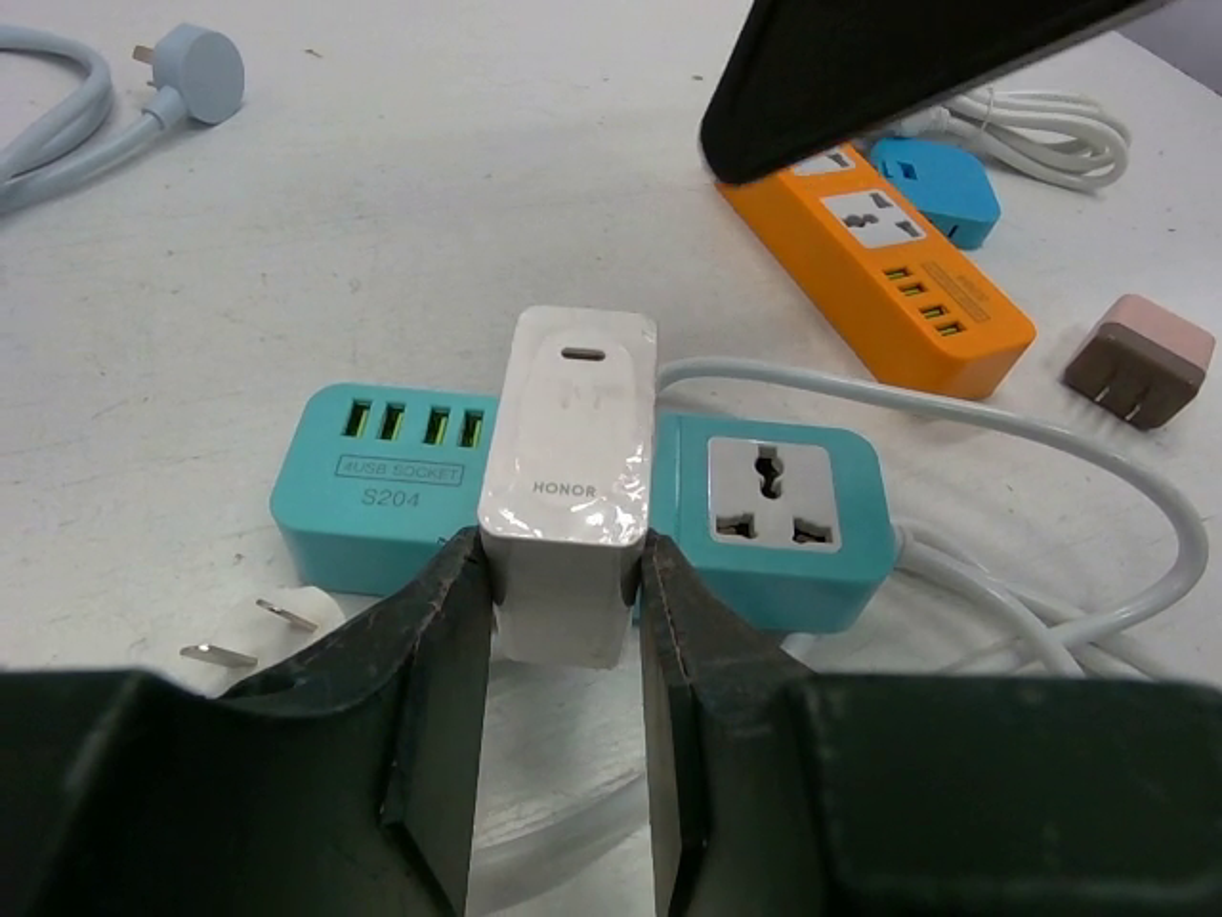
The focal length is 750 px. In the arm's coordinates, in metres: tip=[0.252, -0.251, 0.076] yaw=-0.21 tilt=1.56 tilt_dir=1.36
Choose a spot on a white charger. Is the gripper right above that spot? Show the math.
White charger: at (569, 453)
Going straight down, the gripper lands at: (569, 549)
Error right in the image ≈ -0.004 m
Error up in the image ≈ 0.004 m
Image right, in the arm's axes = (cos(yaw), sin(yaw)) = (cos(-0.21), sin(-0.21)) = (0.978, -0.208)
Image up, in the arm's axes = (-sin(yaw), cos(yaw)) = (0.208, 0.978)
Move = error right * image right + error up * image up = -0.004 * (0.978, -0.208) + 0.004 * (0.208, 0.978) = (-0.003, 0.005) m
Goal = tip + move = (0.252, -0.251) + (-0.003, 0.005) = (0.249, -0.246) m
Distance to move = sqrt((-0.003)^2 + 0.005^2) = 0.006 m
Lined up (within 0.02 m)? 0.006 < 0.02, so yes
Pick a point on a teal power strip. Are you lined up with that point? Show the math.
Teal power strip: at (774, 507)
Going straight down, the gripper lands at: (569, 549)
Error right in the image ≈ 0.055 m
Error up in the image ≈ 0.032 m
Image right, in the arm's axes = (cos(yaw), sin(yaw)) = (cos(-0.21), sin(-0.21)) = (0.978, -0.208)
Image up, in the arm's axes = (-sin(yaw), cos(yaw)) = (0.208, 0.978)
Move = error right * image right + error up * image up = 0.055 * (0.978, -0.208) + 0.032 * (0.208, 0.978) = (0.060, 0.020) m
Goal = tip + move = (0.252, -0.251) + (0.060, 0.020) = (0.312, -0.231) m
Distance to move = sqrt(0.060^2 + 0.020^2) = 0.063 m
Lined up (within 0.02 m)? 0.063 >= 0.02, so no
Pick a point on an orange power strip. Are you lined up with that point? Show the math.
Orange power strip: at (927, 323)
Going straight down, the gripper lands at: (569, 549)
Error right in the image ≈ 0.130 m
Error up in the image ≈ 0.129 m
Image right, in the arm's axes = (cos(yaw), sin(yaw)) = (cos(-0.21), sin(-0.21)) = (0.978, -0.208)
Image up, in the arm's axes = (-sin(yaw), cos(yaw)) = (0.208, 0.978)
Move = error right * image right + error up * image up = 0.130 * (0.978, -0.208) + 0.129 * (0.208, 0.978) = (0.154, 0.099) m
Goal = tip + move = (0.252, -0.251) + (0.154, 0.099) = (0.406, -0.152) m
Distance to move = sqrt(0.154^2 + 0.099^2) = 0.183 m
Lined up (within 0.02 m)? 0.183 >= 0.02, so no
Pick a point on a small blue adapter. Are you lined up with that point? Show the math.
Small blue adapter: at (940, 176)
Going straight down, the gripper lands at: (569, 549)
Error right in the image ≈ 0.179 m
Error up in the image ≈ 0.256 m
Image right, in the arm's axes = (cos(yaw), sin(yaw)) = (cos(-0.21), sin(-0.21)) = (0.978, -0.208)
Image up, in the arm's axes = (-sin(yaw), cos(yaw)) = (0.208, 0.978)
Move = error right * image right + error up * image up = 0.179 * (0.978, -0.208) + 0.256 * (0.208, 0.978) = (0.228, 0.213) m
Goal = tip + move = (0.252, -0.251) + (0.228, 0.213) = (0.480, -0.038) m
Distance to move = sqrt(0.228^2 + 0.213^2) = 0.312 m
Lined up (within 0.02 m)? 0.312 >= 0.02, so no
